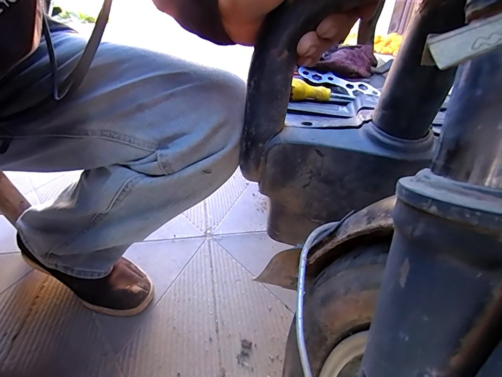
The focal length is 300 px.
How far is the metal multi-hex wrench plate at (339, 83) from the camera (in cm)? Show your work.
Edge pixels: (297, 71), (379, 96)
Physical span ≈ 12.9 cm
Apparent span = √((379 − 297)² + (96 − 71)²) = 86 px
Depth = focal length × physical span / apparent span = 300 × 12.9 / 86 = 45.0 cm
